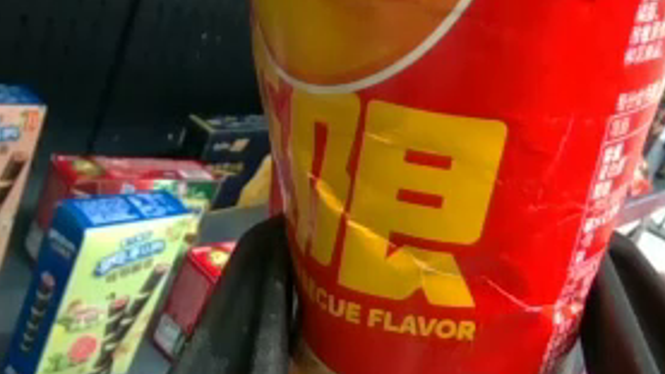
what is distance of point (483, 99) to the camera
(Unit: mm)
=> 84
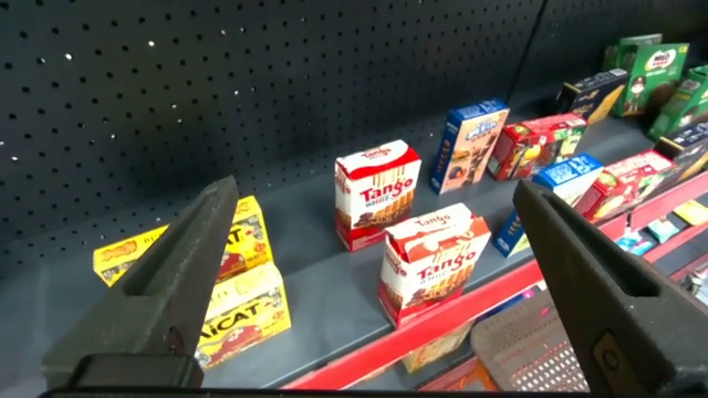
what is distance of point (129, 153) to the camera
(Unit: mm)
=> 435
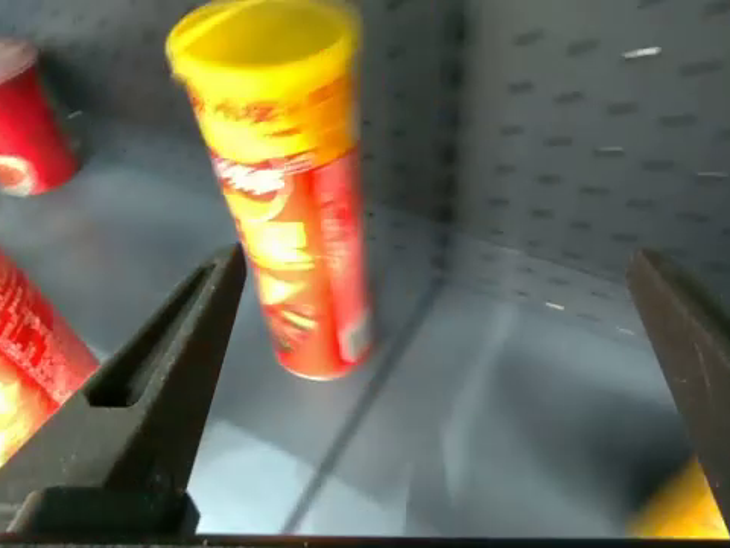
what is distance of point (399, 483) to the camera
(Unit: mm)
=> 267
